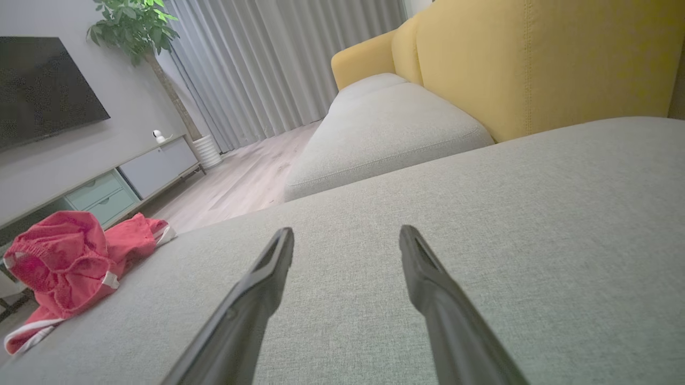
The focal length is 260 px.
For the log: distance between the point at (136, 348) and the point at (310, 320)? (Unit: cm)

around 20.9 cm

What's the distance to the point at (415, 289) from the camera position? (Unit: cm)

around 8.6 cm

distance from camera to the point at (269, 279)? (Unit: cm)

around 8.4 cm

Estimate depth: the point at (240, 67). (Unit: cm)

around 350.8 cm

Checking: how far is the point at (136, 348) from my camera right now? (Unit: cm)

around 27.9 cm

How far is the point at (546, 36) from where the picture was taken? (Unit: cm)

around 44.9 cm

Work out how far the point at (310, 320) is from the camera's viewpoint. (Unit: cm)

around 23.0 cm

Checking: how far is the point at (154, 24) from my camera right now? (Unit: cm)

around 268.5 cm

